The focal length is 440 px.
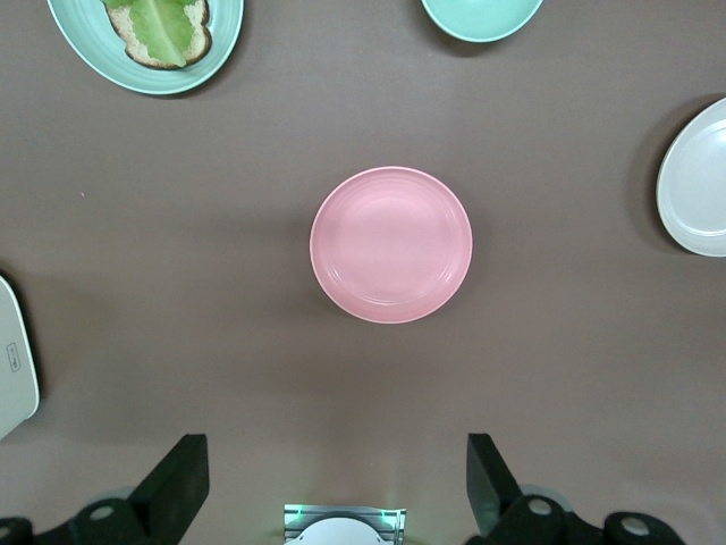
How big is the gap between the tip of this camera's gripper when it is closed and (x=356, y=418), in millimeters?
498

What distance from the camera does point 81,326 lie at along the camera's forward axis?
586 mm

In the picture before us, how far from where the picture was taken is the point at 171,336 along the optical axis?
1.948 ft

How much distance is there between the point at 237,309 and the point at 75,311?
0.708 feet

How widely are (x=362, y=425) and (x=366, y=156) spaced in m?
0.381

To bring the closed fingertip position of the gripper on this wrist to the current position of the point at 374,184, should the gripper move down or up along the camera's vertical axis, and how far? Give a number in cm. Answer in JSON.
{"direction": "up", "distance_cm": 17.4}

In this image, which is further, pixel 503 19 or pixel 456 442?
pixel 456 442

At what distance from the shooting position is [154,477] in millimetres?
120

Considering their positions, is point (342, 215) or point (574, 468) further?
point (574, 468)

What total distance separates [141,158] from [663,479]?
88.6 centimetres

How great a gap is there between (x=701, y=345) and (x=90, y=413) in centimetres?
87.9

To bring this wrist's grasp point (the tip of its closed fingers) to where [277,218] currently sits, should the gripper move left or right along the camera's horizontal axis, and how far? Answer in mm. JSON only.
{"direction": "left", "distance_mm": 100}

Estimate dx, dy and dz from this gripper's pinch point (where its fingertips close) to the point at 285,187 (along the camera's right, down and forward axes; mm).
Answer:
(-88, -171, 370)

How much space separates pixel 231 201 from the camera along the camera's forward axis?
53.8 centimetres

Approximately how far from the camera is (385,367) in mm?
616

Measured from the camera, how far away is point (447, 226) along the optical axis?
0.545 metres

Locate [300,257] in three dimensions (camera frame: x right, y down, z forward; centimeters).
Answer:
(-8.5, -2.6, 56.3)

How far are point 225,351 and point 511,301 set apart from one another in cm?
39.4

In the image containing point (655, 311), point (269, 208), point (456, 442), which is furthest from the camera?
point (456, 442)

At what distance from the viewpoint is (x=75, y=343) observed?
1.948 feet

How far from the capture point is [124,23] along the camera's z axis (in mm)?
456

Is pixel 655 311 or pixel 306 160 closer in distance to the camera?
pixel 306 160

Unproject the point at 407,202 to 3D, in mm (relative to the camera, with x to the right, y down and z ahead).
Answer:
(50, -91, 539)

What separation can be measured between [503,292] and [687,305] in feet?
0.846

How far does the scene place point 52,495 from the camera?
26.63 inches

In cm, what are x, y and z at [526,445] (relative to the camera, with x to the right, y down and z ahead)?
(24.3, 25.5, 66.4)

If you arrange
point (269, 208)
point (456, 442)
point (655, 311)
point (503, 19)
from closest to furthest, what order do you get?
point (503, 19)
point (269, 208)
point (655, 311)
point (456, 442)
